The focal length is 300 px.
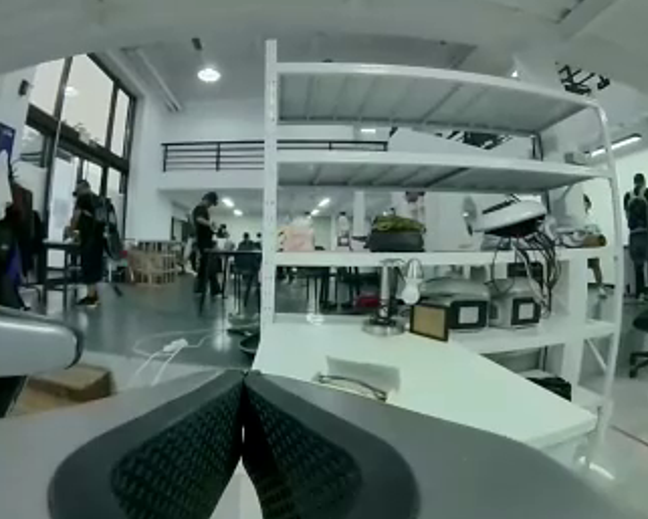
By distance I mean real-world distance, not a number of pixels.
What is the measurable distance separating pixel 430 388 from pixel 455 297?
95.0cm

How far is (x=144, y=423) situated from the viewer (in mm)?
64

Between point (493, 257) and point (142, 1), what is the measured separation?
8.854 feet

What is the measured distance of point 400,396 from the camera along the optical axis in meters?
0.597

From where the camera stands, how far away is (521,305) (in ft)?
4.997

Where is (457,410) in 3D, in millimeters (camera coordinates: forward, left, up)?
(533, -245, -271)

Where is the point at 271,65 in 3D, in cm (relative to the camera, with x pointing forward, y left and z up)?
(114.7, 19.6, 83.8)

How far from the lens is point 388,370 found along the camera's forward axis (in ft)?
1.901

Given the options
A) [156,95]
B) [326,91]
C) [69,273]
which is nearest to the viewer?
[326,91]

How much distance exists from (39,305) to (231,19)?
345.7cm

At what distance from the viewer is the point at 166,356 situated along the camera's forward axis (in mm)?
1771

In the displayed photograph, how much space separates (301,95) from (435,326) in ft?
4.037

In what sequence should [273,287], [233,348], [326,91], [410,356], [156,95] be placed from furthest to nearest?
[156,95] → [233,348] → [326,91] → [273,287] → [410,356]

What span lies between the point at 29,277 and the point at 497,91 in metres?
4.942

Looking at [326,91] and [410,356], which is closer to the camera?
[410,356]

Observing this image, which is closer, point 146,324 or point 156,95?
point 146,324

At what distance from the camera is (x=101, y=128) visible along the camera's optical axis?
4358 mm

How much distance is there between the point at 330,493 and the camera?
6.9cm

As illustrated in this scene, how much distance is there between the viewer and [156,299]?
3499 mm

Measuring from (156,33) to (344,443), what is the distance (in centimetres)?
253.1

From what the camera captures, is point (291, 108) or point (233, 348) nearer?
point (291, 108)

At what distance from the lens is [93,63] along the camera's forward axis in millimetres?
3793

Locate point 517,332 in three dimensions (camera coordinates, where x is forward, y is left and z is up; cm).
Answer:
(149.0, -98.1, -37.6)
